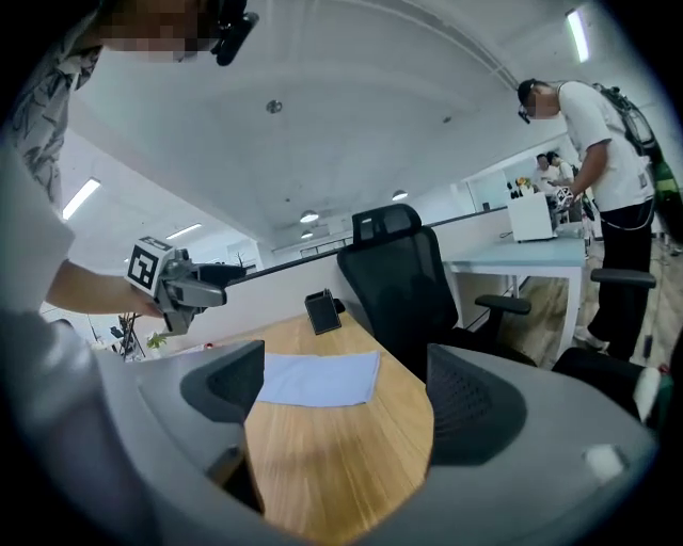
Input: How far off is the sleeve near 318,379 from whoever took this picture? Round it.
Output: Approximately 11 inches.
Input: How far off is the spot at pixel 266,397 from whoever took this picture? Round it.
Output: Approximately 10 inches.
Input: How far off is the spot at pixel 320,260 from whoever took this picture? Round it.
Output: Approximately 31 inches.
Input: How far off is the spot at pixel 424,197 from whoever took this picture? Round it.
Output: Approximately 205 inches.
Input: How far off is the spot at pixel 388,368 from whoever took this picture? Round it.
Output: Approximately 10 inches.
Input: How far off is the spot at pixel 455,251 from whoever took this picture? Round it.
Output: Approximately 40 inches.
